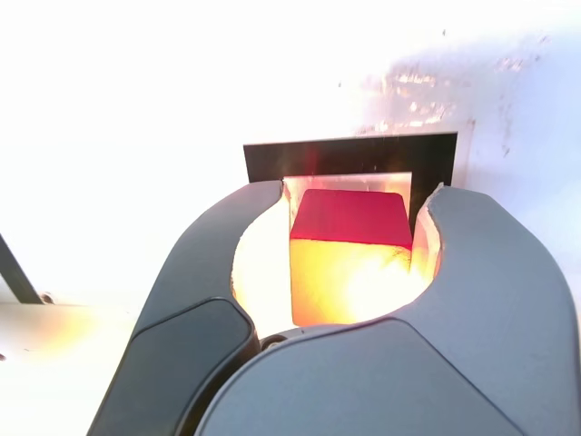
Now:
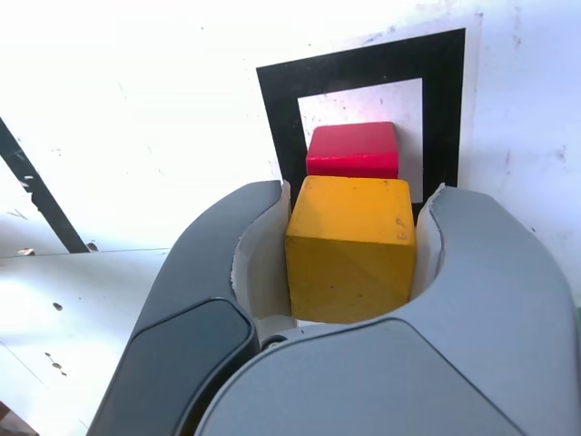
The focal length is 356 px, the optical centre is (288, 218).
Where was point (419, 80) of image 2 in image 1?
[409, 174]
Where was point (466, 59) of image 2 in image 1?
[456, 160]
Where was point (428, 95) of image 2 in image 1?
[416, 189]
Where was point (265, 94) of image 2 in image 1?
[251, 169]
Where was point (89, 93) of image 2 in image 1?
[60, 147]
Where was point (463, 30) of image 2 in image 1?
[455, 133]
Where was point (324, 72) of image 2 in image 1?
[314, 155]
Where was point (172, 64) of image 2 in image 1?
[155, 131]
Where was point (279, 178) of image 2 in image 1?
hidden
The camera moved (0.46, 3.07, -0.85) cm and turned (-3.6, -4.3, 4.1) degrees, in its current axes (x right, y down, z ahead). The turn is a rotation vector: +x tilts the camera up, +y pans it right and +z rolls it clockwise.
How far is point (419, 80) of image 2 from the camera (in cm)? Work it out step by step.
Same point in image 1: (409, 174)
Lens distortion: small
Without the rotation = (409, 174) rotated by (3.6, 4.3, -4.1) degrees = (437, 140)
Disparity in y = 140 - 80 = 60 px
Pixels from centre = 140 - 218 = -78 px
Depth = (focal length · move down - pixels from centre · move ahead) / disparity = (356 · 3.07 - (-78) · (-0.85)) / 60 = (1092.92 - 66.3) / 60 = 1026.62 / 60 = 17.1 cm
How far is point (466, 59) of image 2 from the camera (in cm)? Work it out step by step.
Same point in image 1: (456, 160)
Lens distortion: small
Without the rotation = (456, 160) rotated by (3.6, 4.3, -4.1) degrees = (487, 120)
Disparity in y = 120 - 59 = 61 px
Pixels from centre = 120 - 218 = -98 px
Depth = (focal length · move down - pixels from centre · move ahead) / disparity = (356 · 3.07 - (-98) · (-0.85)) / 61 = (1092.92 - 83.3) / 61 = 1009.62 / 61 = 16.6 cm
